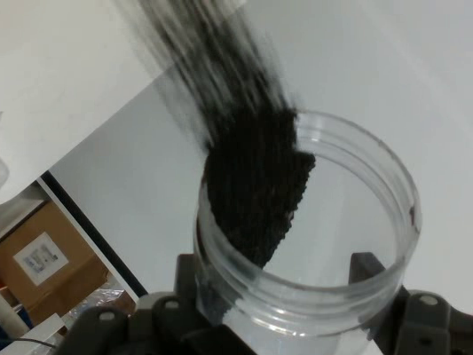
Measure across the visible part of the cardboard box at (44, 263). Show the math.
Real size ≈ 24.0 cm
Opposite edges: (16, 230), (77, 302)
Size in pixels = √((77 - 16)² + (302 - 230)²) = 94 px
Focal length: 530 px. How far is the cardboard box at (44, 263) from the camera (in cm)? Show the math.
Distance from the camera = focal length · real size / size in pixels = 530 · 24.0 / 94 = 135.3 cm
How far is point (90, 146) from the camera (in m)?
1.154
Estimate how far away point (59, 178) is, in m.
1.182
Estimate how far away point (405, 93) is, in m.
1.010
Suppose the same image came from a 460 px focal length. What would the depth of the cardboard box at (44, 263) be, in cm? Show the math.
Distance from the camera = focal length · real size / size in pixels = 460 · 24.0 / 94 = 117.4 cm
